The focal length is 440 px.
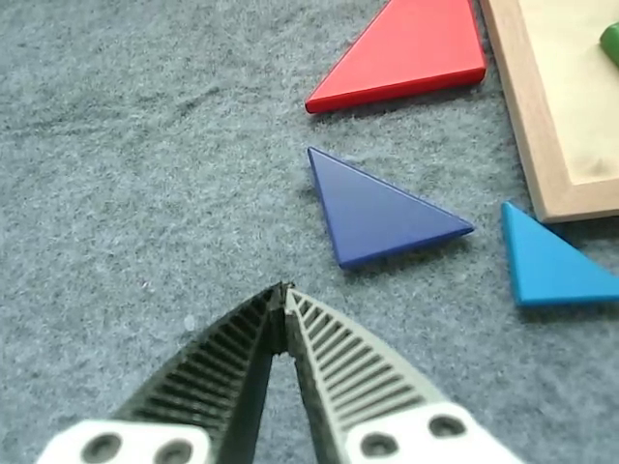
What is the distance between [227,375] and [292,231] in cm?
8.0

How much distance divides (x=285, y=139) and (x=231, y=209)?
3.6 cm

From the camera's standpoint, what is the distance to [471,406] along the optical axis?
0.14 metres

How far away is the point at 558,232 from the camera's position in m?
0.14

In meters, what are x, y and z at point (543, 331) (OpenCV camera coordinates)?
(0.074, 0.031, 0.138)

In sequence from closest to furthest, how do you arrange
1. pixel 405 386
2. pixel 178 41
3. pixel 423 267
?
pixel 405 386 → pixel 423 267 → pixel 178 41

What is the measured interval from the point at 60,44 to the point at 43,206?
0.282ft

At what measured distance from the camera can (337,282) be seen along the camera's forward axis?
15.6cm

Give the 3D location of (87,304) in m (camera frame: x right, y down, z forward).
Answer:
(-0.089, 0.028, 0.176)

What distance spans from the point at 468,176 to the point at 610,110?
5.2cm

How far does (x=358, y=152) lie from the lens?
168 mm

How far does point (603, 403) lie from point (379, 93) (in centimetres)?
12.6

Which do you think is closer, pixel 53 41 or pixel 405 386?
pixel 405 386

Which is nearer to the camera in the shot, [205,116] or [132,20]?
[205,116]

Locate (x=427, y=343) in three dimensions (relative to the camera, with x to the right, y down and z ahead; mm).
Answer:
(40, 36, 145)

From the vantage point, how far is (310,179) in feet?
0.56

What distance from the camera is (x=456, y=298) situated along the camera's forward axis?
0.481 ft

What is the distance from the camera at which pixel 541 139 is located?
0.15 metres

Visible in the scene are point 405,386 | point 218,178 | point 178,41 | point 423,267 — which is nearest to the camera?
point 405,386

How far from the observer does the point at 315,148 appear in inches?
6.80

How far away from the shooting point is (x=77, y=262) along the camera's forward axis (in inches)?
7.19

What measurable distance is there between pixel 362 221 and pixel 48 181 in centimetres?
14.5

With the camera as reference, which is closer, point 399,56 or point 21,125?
point 399,56
